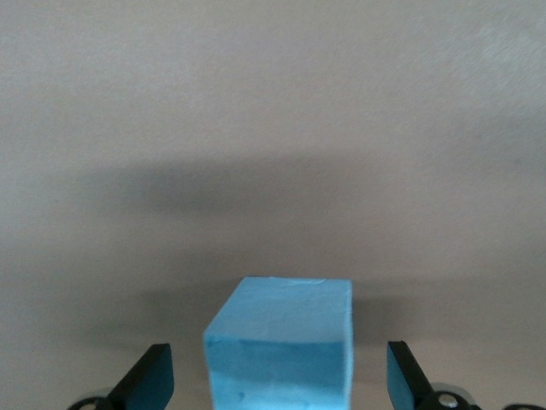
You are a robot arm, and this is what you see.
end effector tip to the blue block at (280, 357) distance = 2.3 centimetres.
